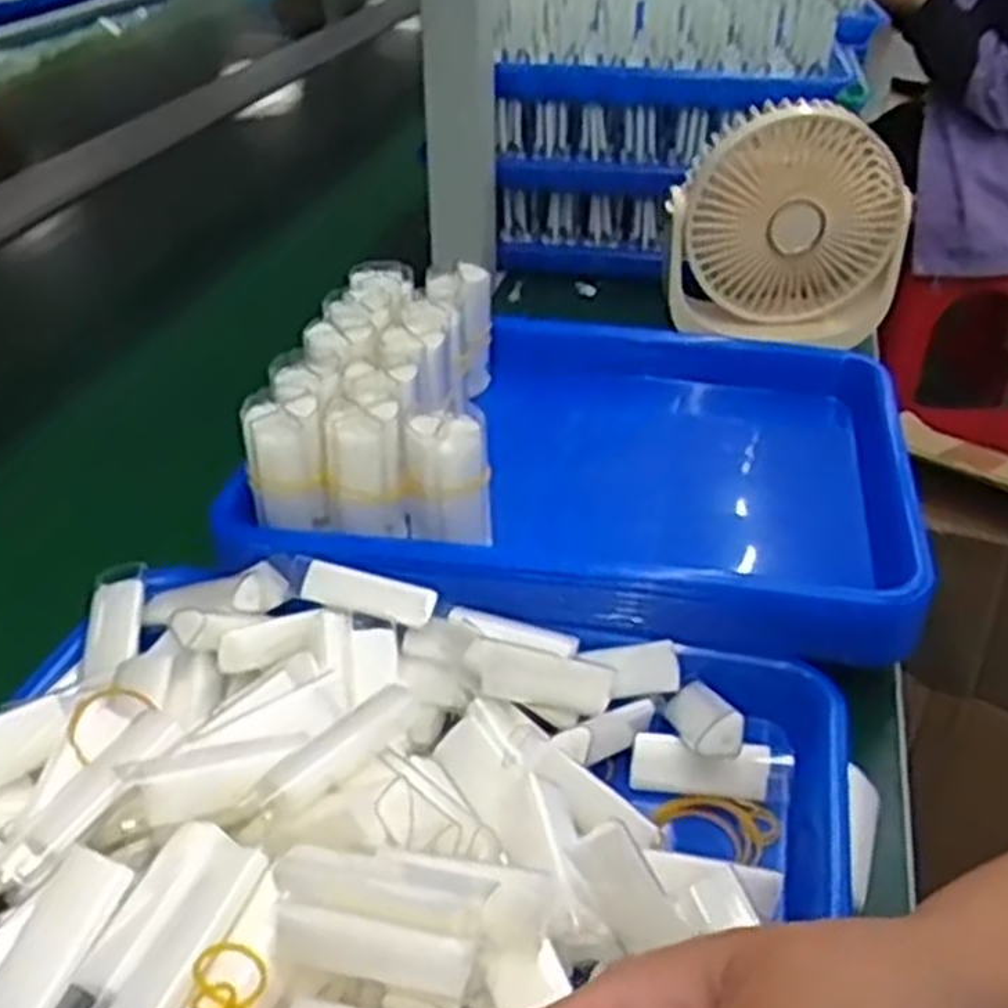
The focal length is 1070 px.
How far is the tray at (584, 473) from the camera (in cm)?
59.4
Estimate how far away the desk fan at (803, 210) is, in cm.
74.4
